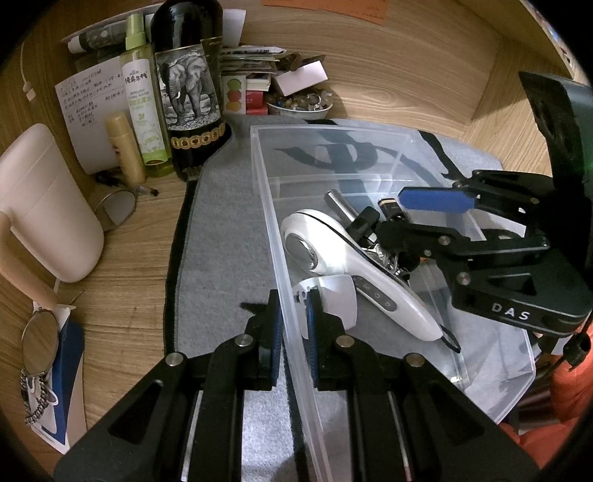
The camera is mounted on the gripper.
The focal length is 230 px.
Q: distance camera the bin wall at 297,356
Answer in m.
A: 0.088m from the camera.
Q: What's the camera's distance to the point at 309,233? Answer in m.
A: 0.157m, roughly.
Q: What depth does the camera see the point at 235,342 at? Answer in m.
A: I'd estimate 0.076m.
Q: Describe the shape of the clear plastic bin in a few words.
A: Rectangular, open-topped box
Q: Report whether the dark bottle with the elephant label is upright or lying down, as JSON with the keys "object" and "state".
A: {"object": "dark bottle with elephant label", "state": "upright"}
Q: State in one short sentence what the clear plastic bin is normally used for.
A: It is used for holding and storing items.
